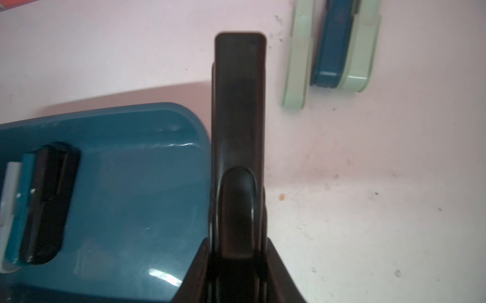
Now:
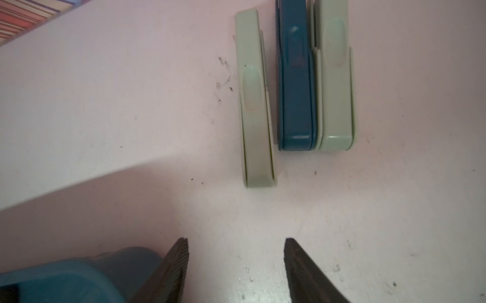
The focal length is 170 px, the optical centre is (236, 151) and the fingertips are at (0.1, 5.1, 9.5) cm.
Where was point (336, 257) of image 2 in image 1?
[337, 170]
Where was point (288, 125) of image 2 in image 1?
[322, 64]
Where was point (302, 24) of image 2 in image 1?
out of view
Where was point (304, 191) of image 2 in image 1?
[322, 120]
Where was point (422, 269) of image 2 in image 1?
[399, 186]
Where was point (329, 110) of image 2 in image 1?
[354, 58]
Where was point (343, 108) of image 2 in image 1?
[364, 58]
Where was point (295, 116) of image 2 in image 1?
[329, 58]
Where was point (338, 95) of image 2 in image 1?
[363, 48]
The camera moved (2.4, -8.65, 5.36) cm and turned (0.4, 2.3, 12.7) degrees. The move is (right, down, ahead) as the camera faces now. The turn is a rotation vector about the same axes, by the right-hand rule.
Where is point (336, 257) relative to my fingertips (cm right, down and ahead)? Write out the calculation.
Match in image 1: (337, 170)
Lens distortion: small
With the camera's turn undone = (337, 170) rotated by (-0.4, -2.3, -12.7) degrees = (330, 149)
Parallax in y = 149 - 257 = -108 px
Pixels from centre = 149 - 151 = -2 px
Depth = (focal length * move down - pixels from centre * move ahead) / parallax = (170 * (-8.65) - (-2) * 5.36) / (-108) = (-1470.5 - (-10.72)) / (-108) = -1459.78 / (-108) = 13.5 cm
Right of the camera: about 8.0 cm
Down from the camera: about 7.9 cm
From the fingertips = (right, down, depth) - fingertips = (8.0, 7.9, 13.5) - (0.1, 5.1, 9.5) = (7.9, 2.8, 4.0) cm
Between the fingers? no
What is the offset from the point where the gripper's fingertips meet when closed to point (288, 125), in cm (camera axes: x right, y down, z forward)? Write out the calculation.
Match in image 1: (322, 64)
Lens distortion: small, but non-square pixels can throw off triangulation
Depth by eye: about 13.3 cm
Right of the camera = (x - centre x) * depth / focal length = (288 - 236) * 13.3 / 170 = 4.1 cm
Down from the camera = (y - centre y) * depth / focal length = (125 - 151) * 13.3 / 170 = -2.0 cm
From the fingertips = (right, down, depth) - fingertips = (4.1, -2.0, 13.3) - (0.1, 5.1, 9.5) = (4.0, -7.1, 3.8) cm
Between the fingers? no
